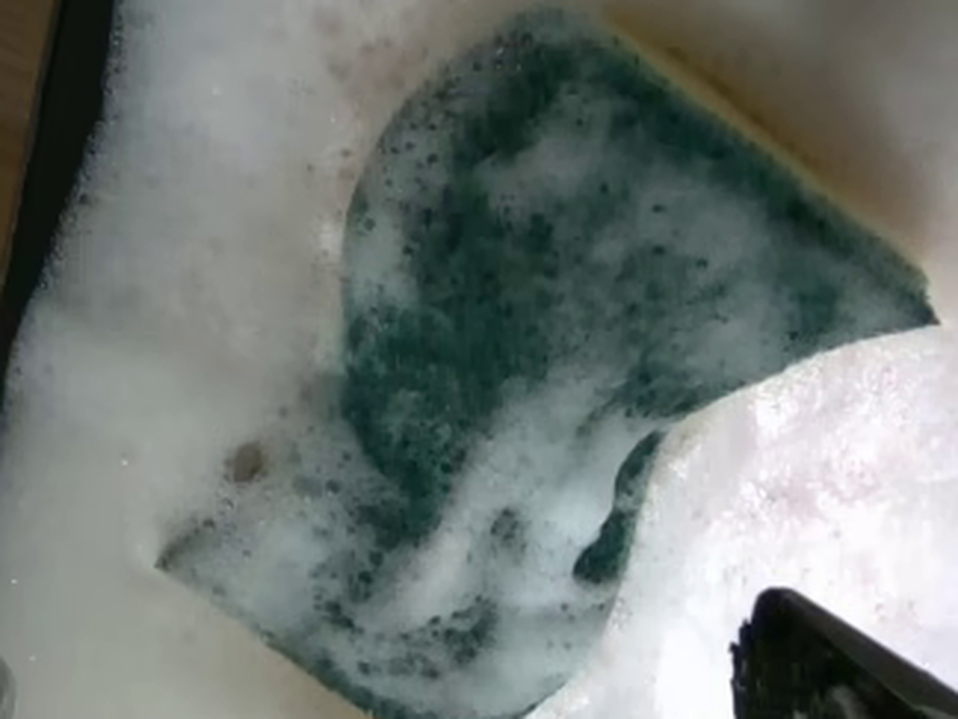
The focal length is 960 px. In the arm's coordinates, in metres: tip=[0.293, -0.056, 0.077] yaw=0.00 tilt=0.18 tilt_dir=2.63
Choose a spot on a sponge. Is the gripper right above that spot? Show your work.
Sponge: at (592, 356)
Where the gripper would land: (427, 327)
Error right in the picture ≈ 0.028 m
Error up in the picture ≈ -0.002 m
Picture right, in the arm's axes = (cos(yaw), sin(yaw)) = (cos(0.00), sin(0.00)) = (1.000, 0.000)
Picture up, in the arm's axes = (-sin(yaw), cos(yaw)) = (0.000, 1.000)
Move = error right × picture right + error up × picture up = 0.028 × (1.000, 0.000) + (-0.002) × (0.000, 1.000) = (0.028, -0.002) m
Goal = tip + move = (0.293, -0.056) + (0.028, -0.002) = (0.321, -0.058) m
Distance to move = √(0.028² + (-0.002)²) = 0.028 m
Lined up (within 0.02 m)? 0.028 ≥ 0.02, so no
